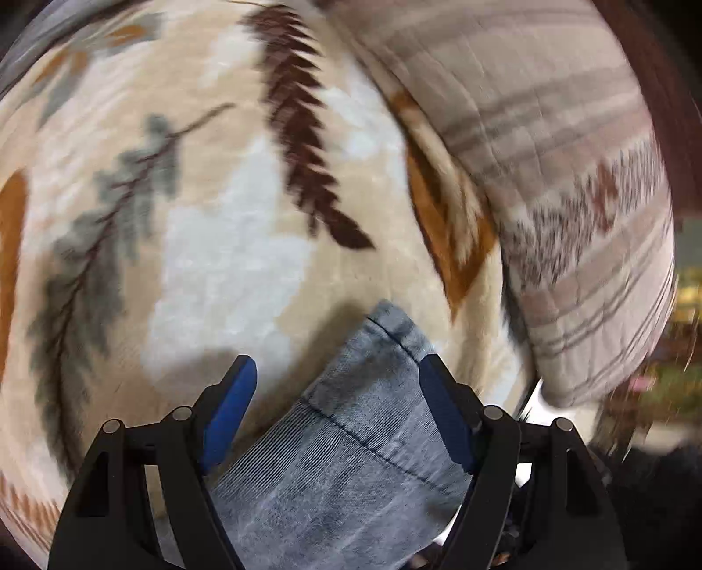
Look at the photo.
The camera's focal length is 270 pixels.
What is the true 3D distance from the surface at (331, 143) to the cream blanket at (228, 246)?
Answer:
86 millimeters
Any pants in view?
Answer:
yes
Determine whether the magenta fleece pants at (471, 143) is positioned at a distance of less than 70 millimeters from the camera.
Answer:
no magenta fleece pants in view
